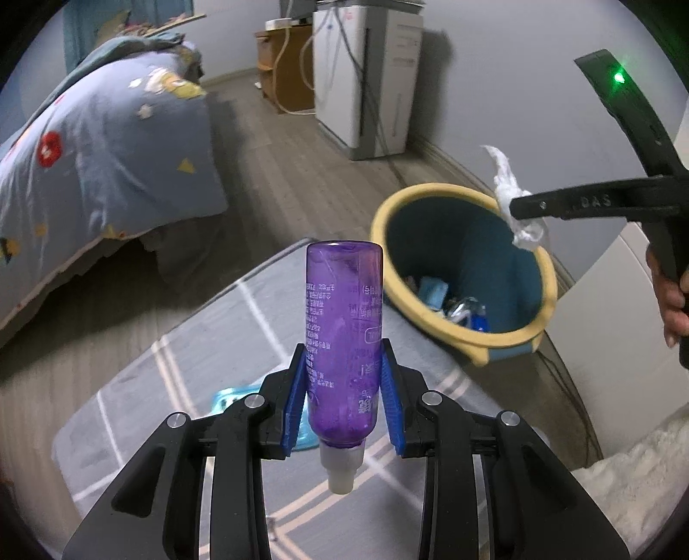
depth from camera for the tissue located at (x=504, y=184)
I need it in centimetres. Number only. -> 19
depth from camera for the purple plastic bottle located at (x=343, y=340)
I need it in centimetres. Number only. -> 10
depth from camera for the spot at pixel (x=297, y=227)
I need it in centimetres. Number only. -> 68
